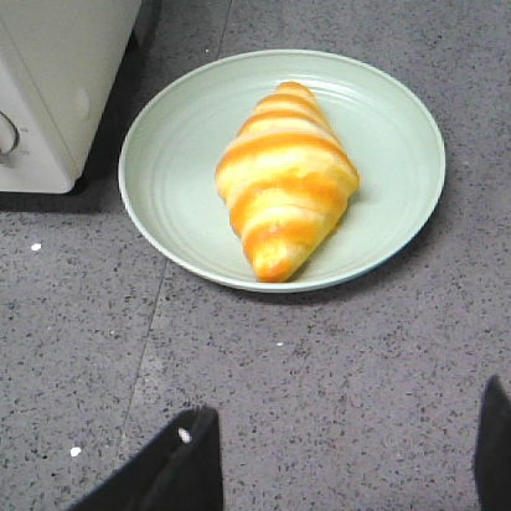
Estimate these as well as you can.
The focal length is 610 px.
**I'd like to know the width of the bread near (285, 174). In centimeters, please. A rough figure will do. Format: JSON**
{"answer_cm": 7}

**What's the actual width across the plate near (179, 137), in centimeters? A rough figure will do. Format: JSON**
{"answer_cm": 19}

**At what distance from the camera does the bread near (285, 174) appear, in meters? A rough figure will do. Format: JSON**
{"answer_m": 0.33}

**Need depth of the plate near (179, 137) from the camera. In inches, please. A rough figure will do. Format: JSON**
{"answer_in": 16}

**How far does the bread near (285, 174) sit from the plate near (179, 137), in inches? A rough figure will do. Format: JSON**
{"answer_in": 4}

